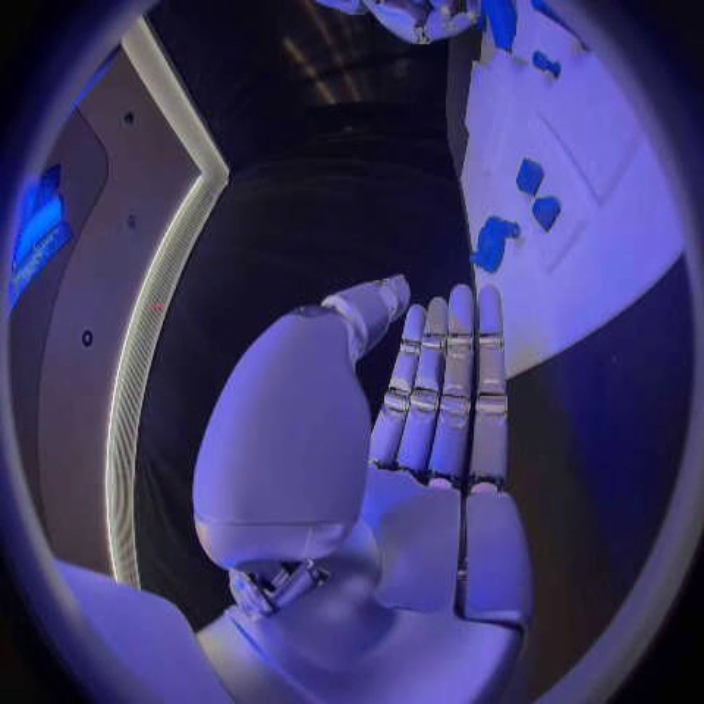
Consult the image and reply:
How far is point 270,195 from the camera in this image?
1.080 meters

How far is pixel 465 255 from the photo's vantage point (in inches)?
28.03

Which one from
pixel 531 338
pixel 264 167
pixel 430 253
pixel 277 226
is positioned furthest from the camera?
pixel 264 167

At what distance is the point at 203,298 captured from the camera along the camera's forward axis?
1.004 m

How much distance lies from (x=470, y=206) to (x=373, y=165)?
0.907 m

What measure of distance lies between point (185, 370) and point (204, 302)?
34.4 cm

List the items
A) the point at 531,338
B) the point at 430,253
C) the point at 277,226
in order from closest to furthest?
1. the point at 531,338
2. the point at 430,253
3. the point at 277,226

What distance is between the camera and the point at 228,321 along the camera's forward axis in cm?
90.2

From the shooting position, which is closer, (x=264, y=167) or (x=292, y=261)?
(x=292, y=261)

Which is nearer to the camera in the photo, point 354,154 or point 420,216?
point 420,216

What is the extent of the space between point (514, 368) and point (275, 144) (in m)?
1.812

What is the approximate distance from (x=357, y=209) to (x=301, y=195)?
0.382m

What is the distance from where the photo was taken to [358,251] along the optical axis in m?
0.820

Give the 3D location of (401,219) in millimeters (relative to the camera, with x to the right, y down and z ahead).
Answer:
(217, -487, 818)

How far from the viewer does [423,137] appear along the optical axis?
0.933m

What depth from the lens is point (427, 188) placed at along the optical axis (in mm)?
834

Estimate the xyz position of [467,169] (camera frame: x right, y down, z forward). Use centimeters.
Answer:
(22.9, -29.5, 29.6)

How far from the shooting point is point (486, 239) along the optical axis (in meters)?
0.212

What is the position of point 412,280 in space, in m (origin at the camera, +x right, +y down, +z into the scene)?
(0.231, -0.223, 0.738)

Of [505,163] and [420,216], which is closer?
[505,163]

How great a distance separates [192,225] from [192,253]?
9.07 inches

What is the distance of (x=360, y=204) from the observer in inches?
34.90

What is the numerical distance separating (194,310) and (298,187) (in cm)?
89.8
